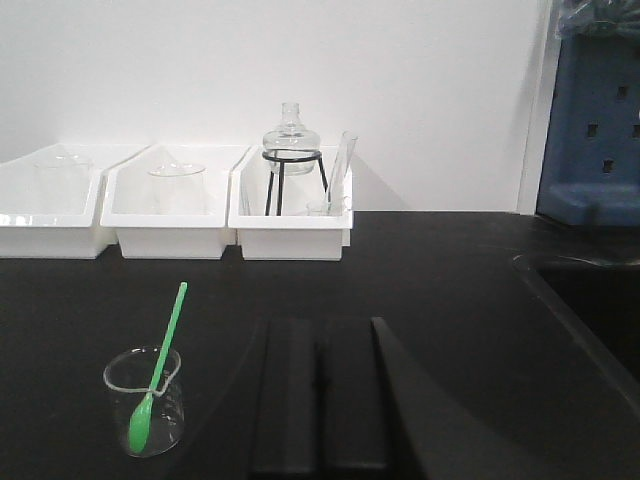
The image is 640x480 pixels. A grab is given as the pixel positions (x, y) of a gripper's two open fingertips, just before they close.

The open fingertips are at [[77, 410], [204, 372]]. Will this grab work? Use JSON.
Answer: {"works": true}

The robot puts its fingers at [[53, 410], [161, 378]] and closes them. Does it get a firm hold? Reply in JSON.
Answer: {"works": false, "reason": "finger_hits_object"}

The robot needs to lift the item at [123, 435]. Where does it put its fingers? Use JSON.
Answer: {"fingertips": [[90, 415], [196, 381]]}

